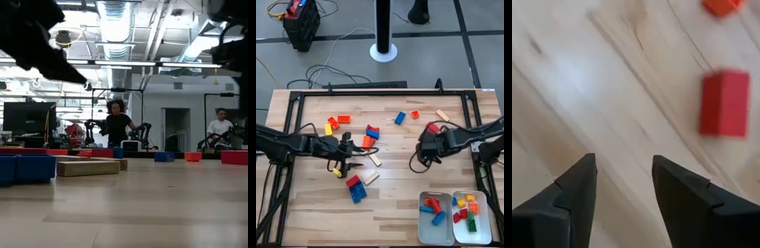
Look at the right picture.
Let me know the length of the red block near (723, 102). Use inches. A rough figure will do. About 2 in, I think.
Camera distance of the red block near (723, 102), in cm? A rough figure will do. The red block near (723, 102) sits about 19 cm away.
